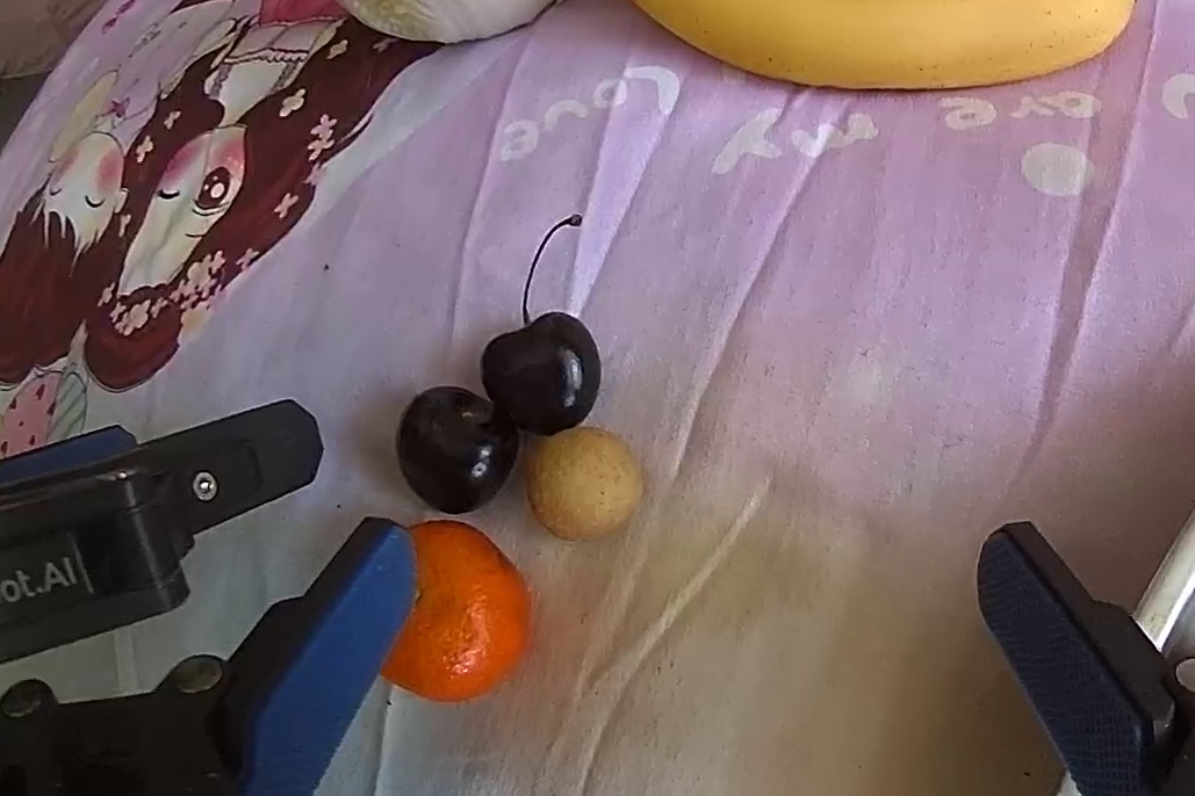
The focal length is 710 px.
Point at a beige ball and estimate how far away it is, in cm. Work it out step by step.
Location: (584, 487)
Endpoints: (526, 497), (640, 468)
Size in the image = √((640 - 526)² + (497 - 468)²) = 118 px
True size ≈ 2.6 cm
Distance = focal length × true size / size in the image = 710 × 2.6 / 118 = 15.6 cm
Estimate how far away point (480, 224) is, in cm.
19.7
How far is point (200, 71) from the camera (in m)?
0.279
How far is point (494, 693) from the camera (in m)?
0.146
